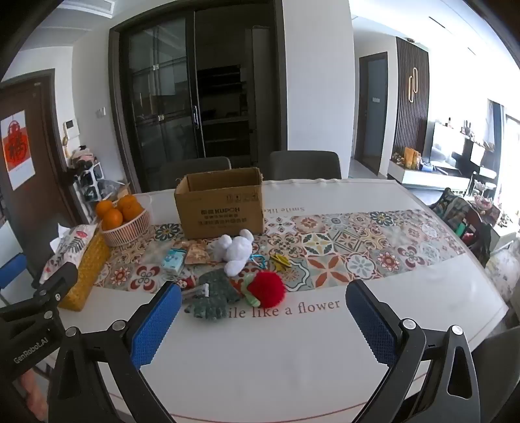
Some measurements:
Operator: Grasp planning: width of the fluffy red pompom in centimeters?
Robot: 6.0 cm
Operator: How far is it from the green knitted glove at (212, 307) over to the fluffy red pompom at (266, 287) in centimeters?
Robot: 11.2 cm
Operator: For the log: distance between the white plush toy at (235, 252) and the brown cardboard box at (217, 203) in centimeters?
Robot: 13.9 cm
